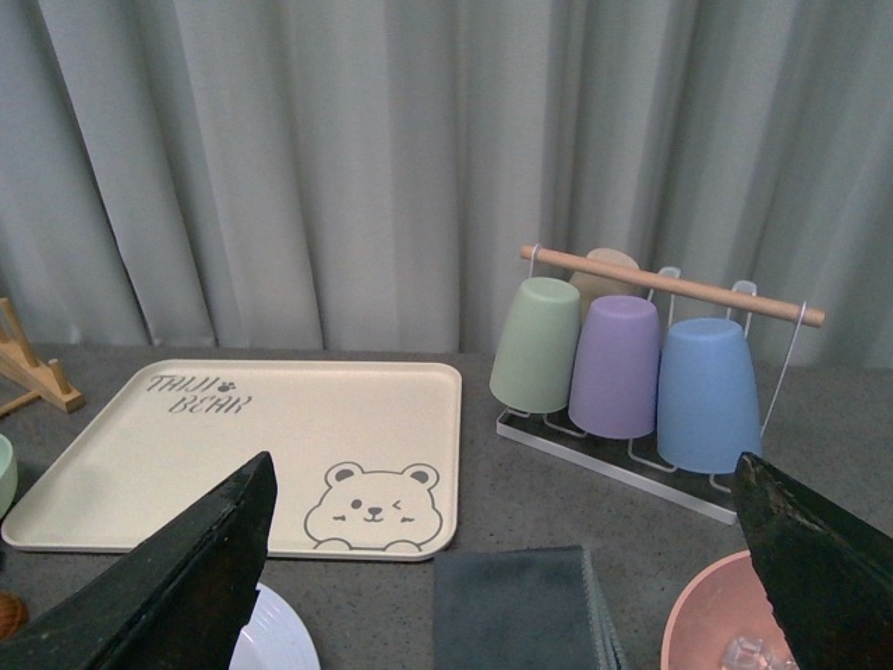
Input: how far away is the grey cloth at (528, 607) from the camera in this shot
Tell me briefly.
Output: 386 mm from the camera.
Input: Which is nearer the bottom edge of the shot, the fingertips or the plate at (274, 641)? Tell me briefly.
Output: The plate at (274, 641) is closer to the bottom edge than the fingertips.
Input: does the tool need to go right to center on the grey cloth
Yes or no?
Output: yes
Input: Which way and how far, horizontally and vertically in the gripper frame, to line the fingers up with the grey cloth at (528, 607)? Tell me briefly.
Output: Go 48 mm right and 284 mm down.
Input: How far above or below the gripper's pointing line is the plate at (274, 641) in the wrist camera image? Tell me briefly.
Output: Shift 269 mm down to line up.
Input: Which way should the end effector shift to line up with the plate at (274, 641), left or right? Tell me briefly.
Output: Going by the photo, left.
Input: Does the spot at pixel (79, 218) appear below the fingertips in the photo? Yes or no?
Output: No.
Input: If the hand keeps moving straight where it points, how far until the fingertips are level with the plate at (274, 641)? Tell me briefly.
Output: It's 131 mm.
